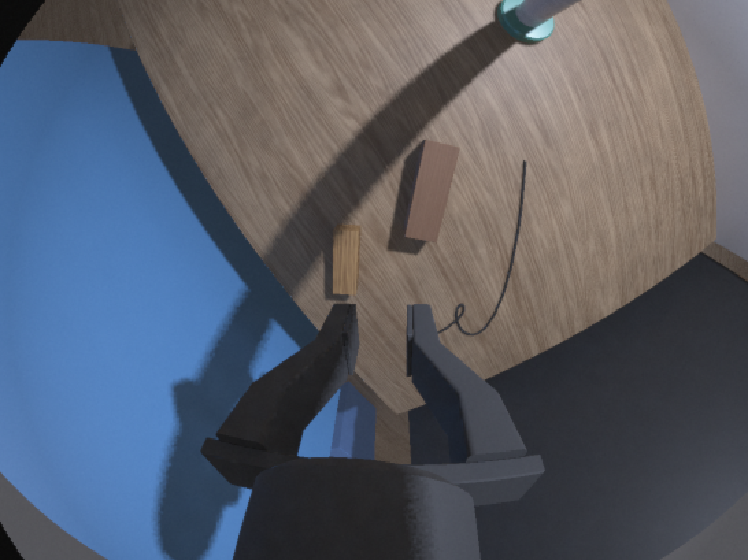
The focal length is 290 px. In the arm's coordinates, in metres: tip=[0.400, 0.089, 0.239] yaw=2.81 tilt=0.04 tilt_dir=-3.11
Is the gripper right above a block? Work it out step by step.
Block: at (430, 191)
Where the gripper would land: (389, 198)
Gap right in the image ≈ 0.055 m
Gap up in the image ≈ 0.020 m
Image right, in the arm's axes = (cos(yaw), sin(yaw)) = (cos(2.81), sin(2.81)) = (-0.946, 0.326)
Image up, in the arm's axes = (-sin(yaw), cos(yaw)) = (-0.326, -0.946)
Move = gap right × image right + gap up × image up = 0.055 × (-0.946, 0.326) + 0.020 × (-0.326, -0.946) = (-0.059, -0.001) m
Goal = tip + move = (0.400, 0.089) + (-0.059, -0.001) = (0.341, 0.088) m
Distance to move = √((-0.059)² + (-0.001)²) = 0.059 m
Lined up (within 0.02 m)? 0.059 ≥ 0.02, so no
